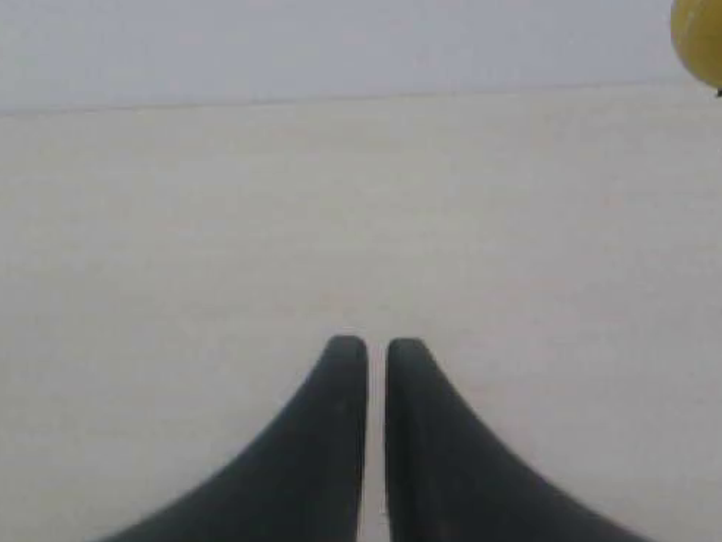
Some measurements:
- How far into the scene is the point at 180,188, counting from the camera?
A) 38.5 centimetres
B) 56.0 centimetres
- B)
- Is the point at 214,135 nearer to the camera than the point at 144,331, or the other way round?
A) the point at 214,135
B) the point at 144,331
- B)
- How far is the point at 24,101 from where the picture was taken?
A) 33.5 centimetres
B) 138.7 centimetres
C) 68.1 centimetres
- C)
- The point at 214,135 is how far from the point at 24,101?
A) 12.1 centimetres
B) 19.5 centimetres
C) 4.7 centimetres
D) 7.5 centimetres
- B)
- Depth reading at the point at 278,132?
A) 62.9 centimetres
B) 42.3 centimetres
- A)
